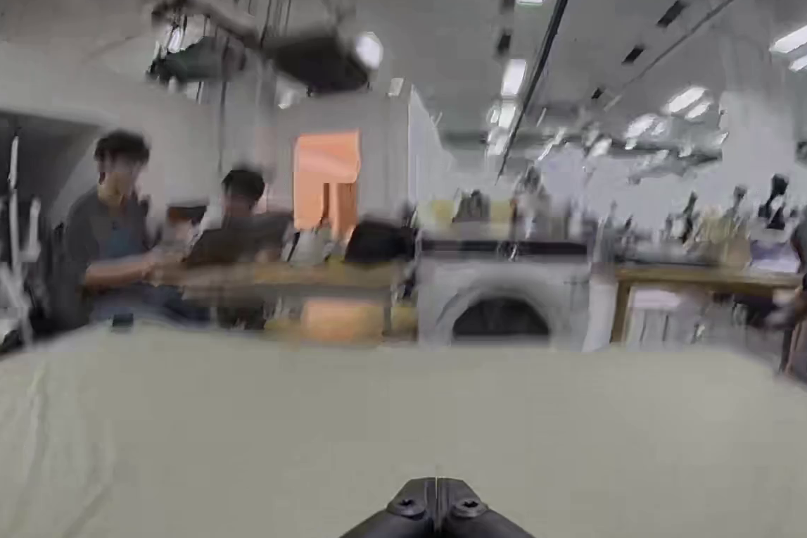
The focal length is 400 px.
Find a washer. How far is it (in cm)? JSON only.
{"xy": [516, 290], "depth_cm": 130.6}
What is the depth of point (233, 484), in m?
0.415
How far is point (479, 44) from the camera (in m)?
7.106
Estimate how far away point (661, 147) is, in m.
7.249
